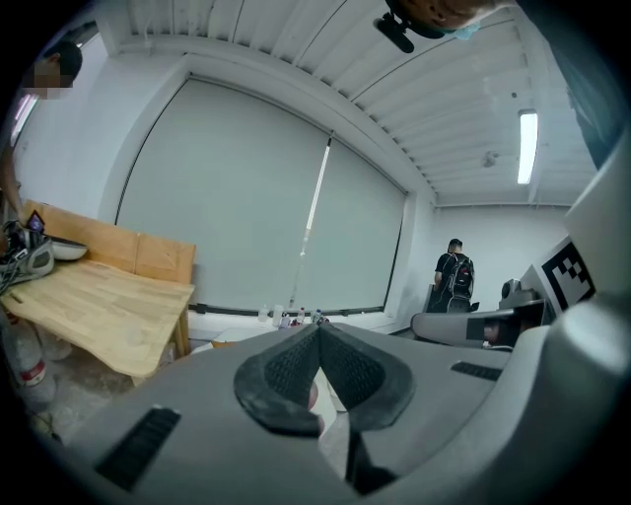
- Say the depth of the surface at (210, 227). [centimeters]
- It's roughly 104.1cm from the lens.
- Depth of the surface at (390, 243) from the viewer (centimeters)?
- 227.4cm, roughly.
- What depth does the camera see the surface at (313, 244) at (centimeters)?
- The camera is 152.8cm from the surface at (313, 244).
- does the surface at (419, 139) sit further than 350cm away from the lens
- no
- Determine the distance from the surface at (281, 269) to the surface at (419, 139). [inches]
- Somewhere around 95.8in.
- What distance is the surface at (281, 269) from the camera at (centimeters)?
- The depth is 138.2cm.
